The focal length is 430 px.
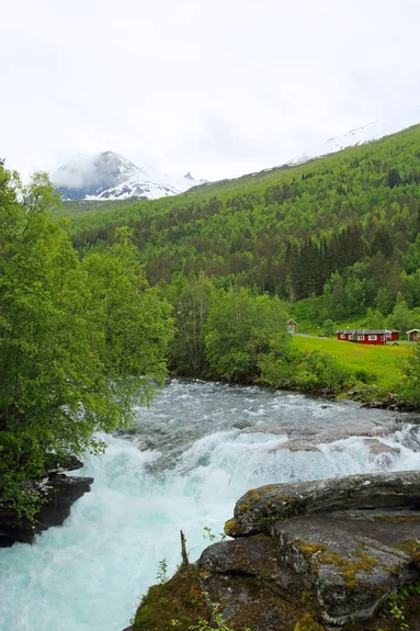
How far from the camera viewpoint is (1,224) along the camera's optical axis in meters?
20.5

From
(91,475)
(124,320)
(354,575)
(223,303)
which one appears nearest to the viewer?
(354,575)

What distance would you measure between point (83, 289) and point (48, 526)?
37.2 ft

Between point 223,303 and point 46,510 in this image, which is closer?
point 46,510

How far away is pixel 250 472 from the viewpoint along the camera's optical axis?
22420 mm

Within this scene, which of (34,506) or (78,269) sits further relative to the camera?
(78,269)

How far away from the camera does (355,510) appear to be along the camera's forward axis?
11640mm

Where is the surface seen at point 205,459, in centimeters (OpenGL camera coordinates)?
(-25, -811, -2439)

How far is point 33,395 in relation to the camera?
16.9 m

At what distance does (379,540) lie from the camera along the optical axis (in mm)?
10022

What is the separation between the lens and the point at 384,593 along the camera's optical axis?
8.31 m

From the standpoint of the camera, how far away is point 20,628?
12788mm

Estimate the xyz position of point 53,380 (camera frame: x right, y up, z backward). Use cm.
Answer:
(-625, -258, -1715)

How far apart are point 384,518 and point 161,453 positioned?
1697 cm

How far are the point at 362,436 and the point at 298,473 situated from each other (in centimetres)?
716

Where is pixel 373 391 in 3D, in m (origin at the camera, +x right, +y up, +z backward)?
(16.11, -7.47, -42.66)

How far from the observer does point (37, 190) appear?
2265cm

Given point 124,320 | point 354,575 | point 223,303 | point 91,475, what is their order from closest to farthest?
1. point 354,575
2. point 91,475
3. point 124,320
4. point 223,303

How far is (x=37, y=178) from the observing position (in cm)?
2320

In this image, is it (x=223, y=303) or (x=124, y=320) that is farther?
(x=223, y=303)

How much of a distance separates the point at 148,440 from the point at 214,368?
34894 millimetres

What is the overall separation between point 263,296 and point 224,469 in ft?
157

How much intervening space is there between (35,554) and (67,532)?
1705mm
